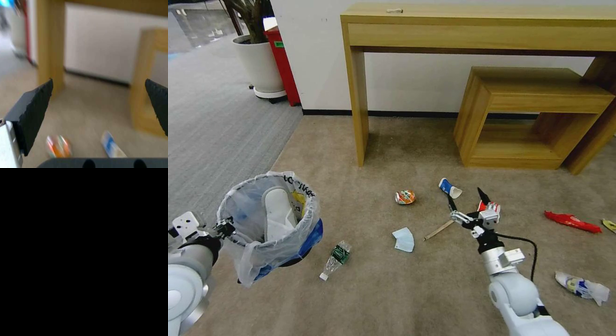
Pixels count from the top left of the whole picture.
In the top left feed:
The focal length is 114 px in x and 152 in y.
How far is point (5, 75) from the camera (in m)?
1.097
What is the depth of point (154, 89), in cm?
10.7
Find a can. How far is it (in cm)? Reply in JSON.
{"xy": [58, 145], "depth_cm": 50.8}
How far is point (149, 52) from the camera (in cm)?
61.9
